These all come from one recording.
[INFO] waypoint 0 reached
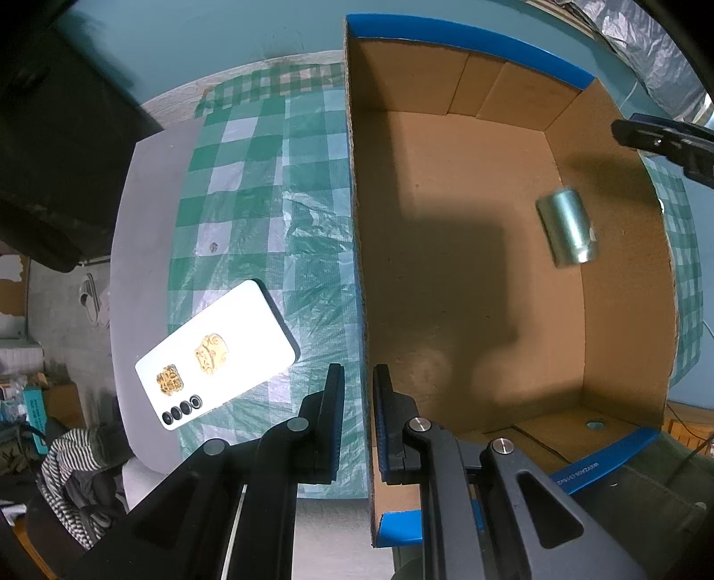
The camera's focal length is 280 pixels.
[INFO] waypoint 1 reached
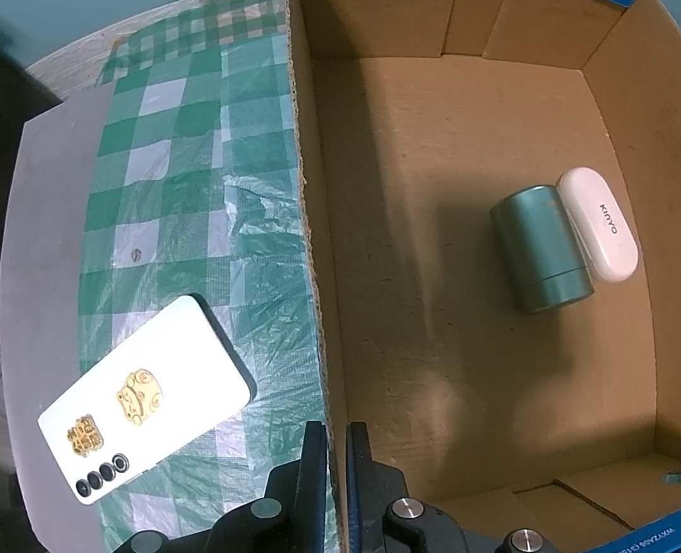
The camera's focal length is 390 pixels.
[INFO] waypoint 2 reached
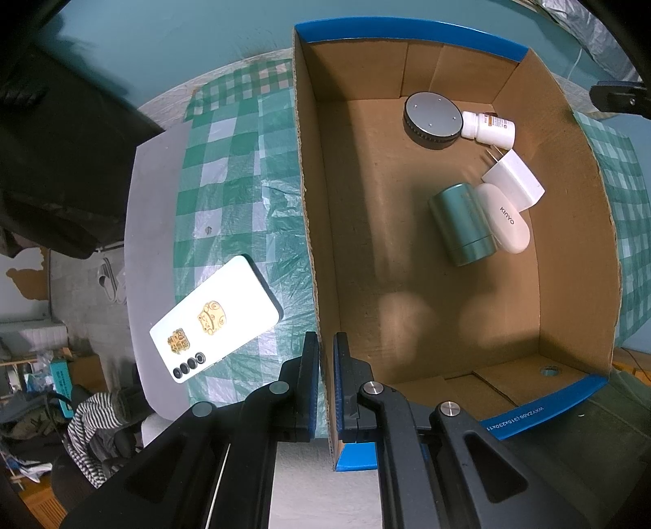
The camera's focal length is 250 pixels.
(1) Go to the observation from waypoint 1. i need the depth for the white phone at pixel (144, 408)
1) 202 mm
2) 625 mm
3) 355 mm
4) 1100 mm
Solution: 1
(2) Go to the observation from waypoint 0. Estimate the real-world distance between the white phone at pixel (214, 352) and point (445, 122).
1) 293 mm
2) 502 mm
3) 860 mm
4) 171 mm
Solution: 1
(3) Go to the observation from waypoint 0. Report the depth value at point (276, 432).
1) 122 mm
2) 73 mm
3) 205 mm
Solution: 2
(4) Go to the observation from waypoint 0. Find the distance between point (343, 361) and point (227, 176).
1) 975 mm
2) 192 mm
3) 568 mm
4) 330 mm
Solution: 2
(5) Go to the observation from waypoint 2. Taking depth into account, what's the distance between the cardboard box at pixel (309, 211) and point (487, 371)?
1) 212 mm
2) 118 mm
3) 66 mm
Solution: 1
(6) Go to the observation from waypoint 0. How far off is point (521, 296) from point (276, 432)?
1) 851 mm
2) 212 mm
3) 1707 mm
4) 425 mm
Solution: 2
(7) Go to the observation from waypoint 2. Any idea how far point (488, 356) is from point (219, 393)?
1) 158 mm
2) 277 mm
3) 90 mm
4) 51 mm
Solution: 2
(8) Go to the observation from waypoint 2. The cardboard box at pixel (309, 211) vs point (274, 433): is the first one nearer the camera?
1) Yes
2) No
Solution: 2
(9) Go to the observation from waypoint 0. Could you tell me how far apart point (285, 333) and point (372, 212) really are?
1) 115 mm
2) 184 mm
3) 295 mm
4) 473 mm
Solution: 1
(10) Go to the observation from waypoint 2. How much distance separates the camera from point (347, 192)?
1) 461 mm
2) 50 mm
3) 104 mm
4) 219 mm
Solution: 4
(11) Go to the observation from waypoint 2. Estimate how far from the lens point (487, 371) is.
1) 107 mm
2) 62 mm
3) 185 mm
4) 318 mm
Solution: 3
